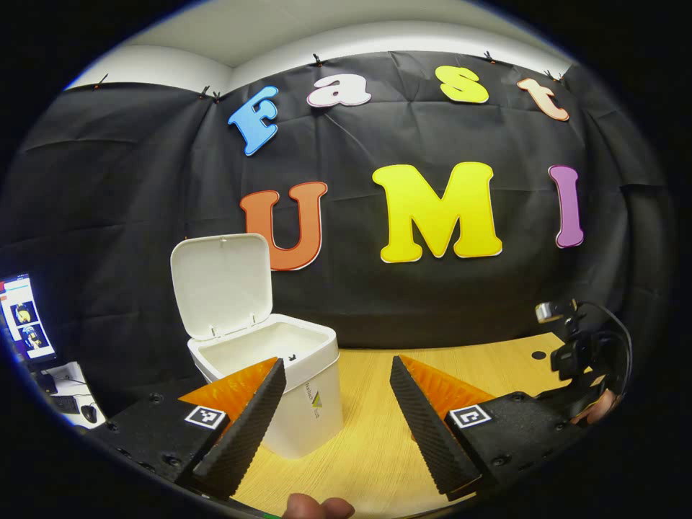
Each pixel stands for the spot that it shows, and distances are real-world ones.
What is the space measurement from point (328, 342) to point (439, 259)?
388mm

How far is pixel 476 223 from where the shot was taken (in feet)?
1.709

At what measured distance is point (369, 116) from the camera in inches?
23.01

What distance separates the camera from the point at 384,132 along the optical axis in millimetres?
576

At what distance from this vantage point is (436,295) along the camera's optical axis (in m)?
0.567

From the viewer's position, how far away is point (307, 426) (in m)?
0.259

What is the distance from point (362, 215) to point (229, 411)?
573mm

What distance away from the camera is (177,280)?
269 millimetres

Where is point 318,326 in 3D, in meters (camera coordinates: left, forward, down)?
(0.043, 0.354, 0.123)

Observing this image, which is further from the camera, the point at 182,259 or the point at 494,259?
the point at 494,259

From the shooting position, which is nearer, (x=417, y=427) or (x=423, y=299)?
(x=417, y=427)

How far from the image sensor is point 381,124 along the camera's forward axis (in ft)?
1.894

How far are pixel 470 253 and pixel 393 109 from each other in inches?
21.36

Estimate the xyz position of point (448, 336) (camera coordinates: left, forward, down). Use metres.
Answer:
(-0.305, 0.600, 0.256)

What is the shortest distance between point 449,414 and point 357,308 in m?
0.564

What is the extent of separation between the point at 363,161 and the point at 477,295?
51.9 centimetres

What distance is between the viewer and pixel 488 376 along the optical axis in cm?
41.9

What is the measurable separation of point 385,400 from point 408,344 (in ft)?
0.786

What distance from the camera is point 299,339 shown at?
39.0 centimetres

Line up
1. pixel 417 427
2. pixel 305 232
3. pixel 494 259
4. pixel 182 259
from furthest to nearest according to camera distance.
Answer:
pixel 305 232 → pixel 494 259 → pixel 182 259 → pixel 417 427

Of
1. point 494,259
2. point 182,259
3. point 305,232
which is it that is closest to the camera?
point 182,259

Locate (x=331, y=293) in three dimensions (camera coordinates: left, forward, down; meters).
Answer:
(0.039, 0.635, 0.106)

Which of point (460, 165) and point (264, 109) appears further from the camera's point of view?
point (264, 109)
